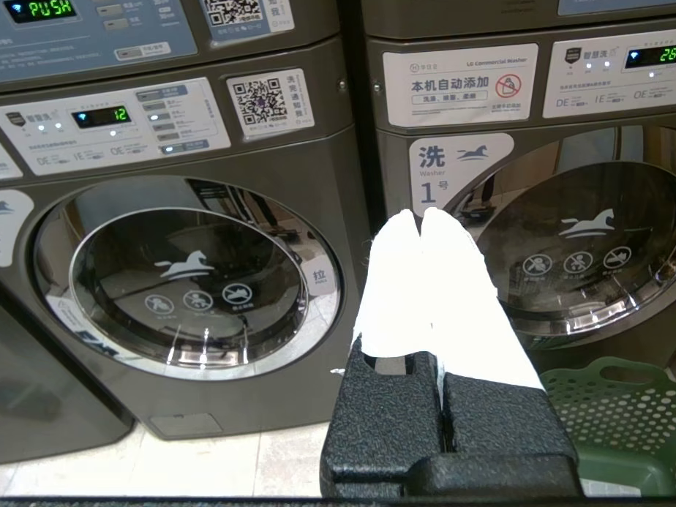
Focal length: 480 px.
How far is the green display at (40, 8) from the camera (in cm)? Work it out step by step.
True size ≈ 6.7 cm
Opposite edges: (9, 13), (71, 4)
Apparent size = √((71 − 9)² + (13 − 4)²) = 63 px
Distance from the camera = focal length × true size ÷ apparent size = 480 × 6.7 ÷ 63 = 51.0 cm
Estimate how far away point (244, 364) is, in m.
1.02
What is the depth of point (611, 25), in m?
0.56
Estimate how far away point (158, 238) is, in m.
0.79
